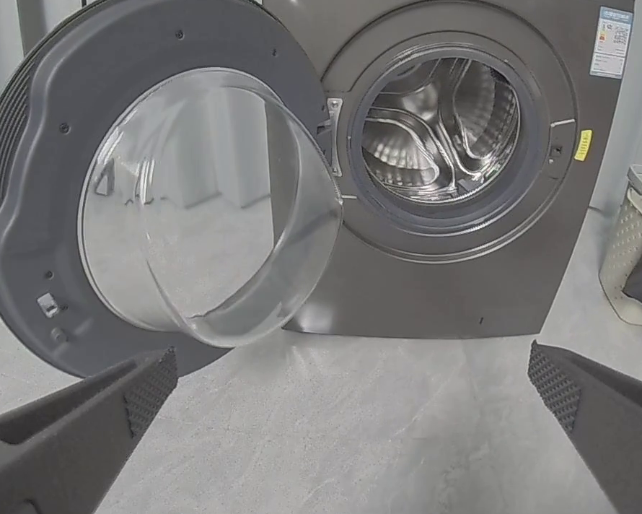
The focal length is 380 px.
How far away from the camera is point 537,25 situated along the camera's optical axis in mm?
420

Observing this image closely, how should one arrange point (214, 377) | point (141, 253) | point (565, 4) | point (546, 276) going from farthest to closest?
point (214, 377) → point (546, 276) → point (565, 4) → point (141, 253)

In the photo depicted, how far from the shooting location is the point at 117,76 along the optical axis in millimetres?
258

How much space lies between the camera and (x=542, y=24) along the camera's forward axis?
0.418 meters

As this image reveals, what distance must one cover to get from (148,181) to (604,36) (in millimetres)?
643

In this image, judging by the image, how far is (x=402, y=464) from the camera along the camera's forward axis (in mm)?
621

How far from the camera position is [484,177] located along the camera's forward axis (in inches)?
26.48

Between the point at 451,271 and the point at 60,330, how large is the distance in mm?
619

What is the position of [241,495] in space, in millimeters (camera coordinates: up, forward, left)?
(-392, 580, 129)

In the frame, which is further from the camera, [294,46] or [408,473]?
[408,473]

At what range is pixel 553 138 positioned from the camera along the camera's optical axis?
0.527 m

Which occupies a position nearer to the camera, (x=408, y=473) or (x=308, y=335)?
(x=408, y=473)

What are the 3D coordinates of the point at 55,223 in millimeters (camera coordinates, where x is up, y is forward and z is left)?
(17, 269, 213)

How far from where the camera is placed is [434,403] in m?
0.712

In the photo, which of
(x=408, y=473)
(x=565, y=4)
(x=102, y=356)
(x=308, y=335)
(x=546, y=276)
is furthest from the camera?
(x=308, y=335)

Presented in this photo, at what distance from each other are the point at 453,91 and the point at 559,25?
0.288 meters

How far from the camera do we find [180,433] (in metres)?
0.662

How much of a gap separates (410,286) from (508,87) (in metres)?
0.410

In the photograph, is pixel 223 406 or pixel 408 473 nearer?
pixel 408 473

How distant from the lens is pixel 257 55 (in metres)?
0.360

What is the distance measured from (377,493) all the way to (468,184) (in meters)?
0.567

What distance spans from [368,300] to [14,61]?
1.252 meters

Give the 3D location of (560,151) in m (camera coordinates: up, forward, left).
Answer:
(0.160, 0.538, -0.401)
